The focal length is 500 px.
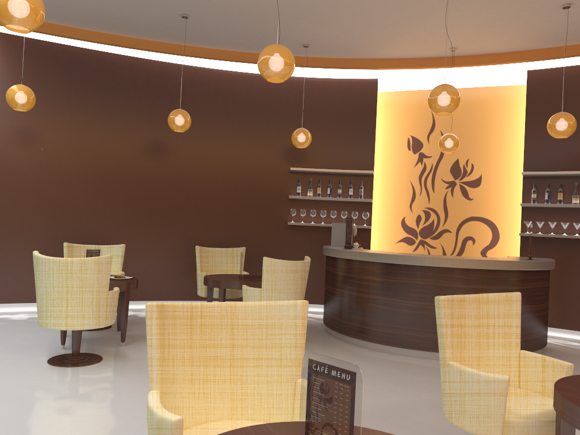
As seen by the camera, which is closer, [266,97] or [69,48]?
[69,48]

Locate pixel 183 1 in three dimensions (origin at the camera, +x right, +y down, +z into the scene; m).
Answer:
(-1.29, -2.61, 6.08)

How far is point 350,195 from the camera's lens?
7.99 meters

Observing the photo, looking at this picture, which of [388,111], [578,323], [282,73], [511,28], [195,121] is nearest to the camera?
[282,73]

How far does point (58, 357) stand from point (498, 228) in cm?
662

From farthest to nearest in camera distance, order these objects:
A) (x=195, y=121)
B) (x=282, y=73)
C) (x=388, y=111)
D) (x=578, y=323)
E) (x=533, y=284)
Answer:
(x=388, y=111) → (x=195, y=121) → (x=578, y=323) → (x=533, y=284) → (x=282, y=73)

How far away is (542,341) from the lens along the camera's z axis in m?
5.76

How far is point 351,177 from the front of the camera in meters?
8.15

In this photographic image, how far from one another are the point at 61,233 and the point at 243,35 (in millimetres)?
3829

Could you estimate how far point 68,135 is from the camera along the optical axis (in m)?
7.23

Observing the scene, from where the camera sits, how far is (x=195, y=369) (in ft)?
7.29

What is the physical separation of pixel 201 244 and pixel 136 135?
6.39 ft

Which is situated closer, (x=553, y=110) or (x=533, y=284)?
(x=533, y=284)

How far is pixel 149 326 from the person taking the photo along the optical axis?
2.02 metres

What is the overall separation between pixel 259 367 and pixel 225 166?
5996 mm

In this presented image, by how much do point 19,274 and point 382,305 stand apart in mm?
4981

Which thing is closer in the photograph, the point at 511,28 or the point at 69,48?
the point at 511,28

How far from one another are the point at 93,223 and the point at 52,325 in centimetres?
322

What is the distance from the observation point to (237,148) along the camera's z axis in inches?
319

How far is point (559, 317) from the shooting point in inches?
277

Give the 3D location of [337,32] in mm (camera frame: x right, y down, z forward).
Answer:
(646, -2504, 6782)

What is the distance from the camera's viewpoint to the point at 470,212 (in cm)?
829

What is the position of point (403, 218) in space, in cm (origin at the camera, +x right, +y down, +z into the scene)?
(196, 1, 867)
